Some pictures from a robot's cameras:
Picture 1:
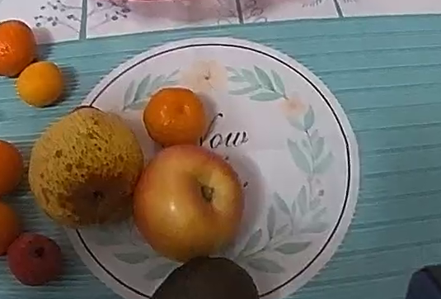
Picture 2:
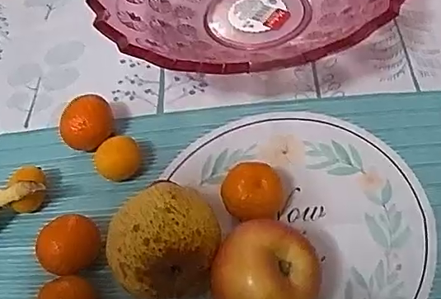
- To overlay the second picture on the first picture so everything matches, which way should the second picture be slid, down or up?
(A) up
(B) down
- A
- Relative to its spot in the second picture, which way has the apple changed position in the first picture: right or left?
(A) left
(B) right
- A
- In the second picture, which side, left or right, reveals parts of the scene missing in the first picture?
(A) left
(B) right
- A
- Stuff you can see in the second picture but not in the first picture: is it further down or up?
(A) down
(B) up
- B
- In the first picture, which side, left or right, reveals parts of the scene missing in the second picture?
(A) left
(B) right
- B
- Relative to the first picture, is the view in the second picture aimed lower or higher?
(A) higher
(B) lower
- A
